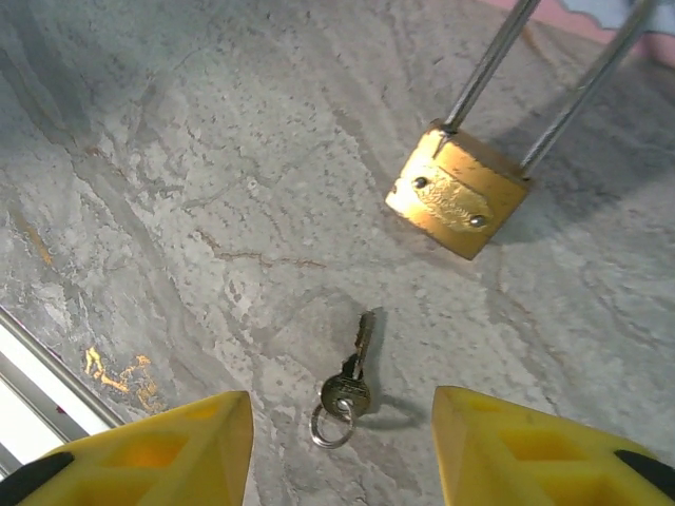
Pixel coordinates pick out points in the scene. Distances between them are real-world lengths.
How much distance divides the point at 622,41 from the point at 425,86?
0.053 metres

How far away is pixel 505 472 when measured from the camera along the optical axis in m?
0.058

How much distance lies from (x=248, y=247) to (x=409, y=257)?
0.053 meters

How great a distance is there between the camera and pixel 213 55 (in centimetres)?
14.0

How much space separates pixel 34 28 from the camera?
158 millimetres

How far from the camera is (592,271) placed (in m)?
0.113

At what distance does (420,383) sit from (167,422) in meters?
0.075

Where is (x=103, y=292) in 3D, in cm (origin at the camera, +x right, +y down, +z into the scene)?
(-8.6, 1.4, 15.0)

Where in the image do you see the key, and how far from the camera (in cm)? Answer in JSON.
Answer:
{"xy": [348, 382], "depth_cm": 12.7}

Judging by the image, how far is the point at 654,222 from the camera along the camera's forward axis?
4.31 inches

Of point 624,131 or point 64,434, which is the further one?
point 64,434

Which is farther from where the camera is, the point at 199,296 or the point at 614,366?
the point at 199,296

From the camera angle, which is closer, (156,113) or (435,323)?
(435,323)

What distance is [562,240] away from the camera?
11.5 centimetres

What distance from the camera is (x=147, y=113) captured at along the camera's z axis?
0.146 m

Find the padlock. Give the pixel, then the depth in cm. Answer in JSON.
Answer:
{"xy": [457, 200], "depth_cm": 10.5}

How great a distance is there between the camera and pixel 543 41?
0.380ft

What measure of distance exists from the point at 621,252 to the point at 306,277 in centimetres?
9.0

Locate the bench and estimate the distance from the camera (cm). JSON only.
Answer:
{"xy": [158, 158], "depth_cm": 14.5}

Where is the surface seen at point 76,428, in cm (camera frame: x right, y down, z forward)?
(-9.9, 6.6, 15.4)
